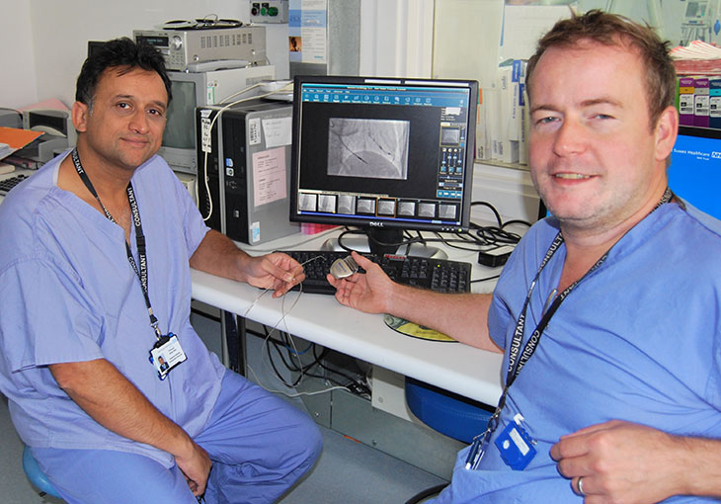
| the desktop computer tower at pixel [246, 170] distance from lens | 241 centimetres. |
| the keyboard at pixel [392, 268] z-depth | 224 centimetres. |
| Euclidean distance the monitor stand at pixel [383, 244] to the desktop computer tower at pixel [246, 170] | 35 centimetres. |
